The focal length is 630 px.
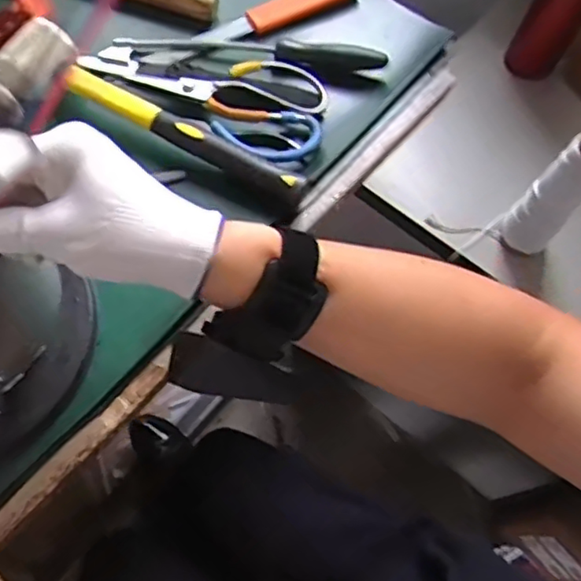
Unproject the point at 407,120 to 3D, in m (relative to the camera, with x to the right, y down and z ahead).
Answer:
(0.110, -0.161, 0.591)

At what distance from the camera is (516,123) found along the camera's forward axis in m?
1.019

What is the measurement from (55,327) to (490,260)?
49.9 cm

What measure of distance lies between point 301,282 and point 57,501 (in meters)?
1.078

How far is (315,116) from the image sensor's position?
0.551 m

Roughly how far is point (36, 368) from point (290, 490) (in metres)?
0.325

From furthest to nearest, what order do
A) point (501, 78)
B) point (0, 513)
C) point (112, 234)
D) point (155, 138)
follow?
1. point (501, 78)
2. point (155, 138)
3. point (0, 513)
4. point (112, 234)

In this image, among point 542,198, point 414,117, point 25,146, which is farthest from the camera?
point 542,198

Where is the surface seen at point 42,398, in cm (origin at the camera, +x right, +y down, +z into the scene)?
(-17.0, 7.4, 42.2)

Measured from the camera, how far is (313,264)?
1.026ft

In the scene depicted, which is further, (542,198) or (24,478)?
(542,198)

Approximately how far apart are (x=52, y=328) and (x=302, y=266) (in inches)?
8.39

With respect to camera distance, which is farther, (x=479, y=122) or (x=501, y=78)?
(x=479, y=122)

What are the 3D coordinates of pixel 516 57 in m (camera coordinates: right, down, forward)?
(0.316, -0.328, 0.890)

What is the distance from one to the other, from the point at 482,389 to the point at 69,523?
3.546ft

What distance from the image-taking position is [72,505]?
1.192 metres

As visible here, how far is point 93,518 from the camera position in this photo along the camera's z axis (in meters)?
1.196

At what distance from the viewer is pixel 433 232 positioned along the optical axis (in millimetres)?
738

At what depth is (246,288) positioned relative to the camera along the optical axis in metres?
0.310

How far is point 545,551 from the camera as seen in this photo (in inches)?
44.14

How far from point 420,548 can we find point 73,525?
854mm

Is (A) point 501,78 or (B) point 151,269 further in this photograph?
(A) point 501,78

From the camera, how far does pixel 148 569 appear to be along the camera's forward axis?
0.636 metres
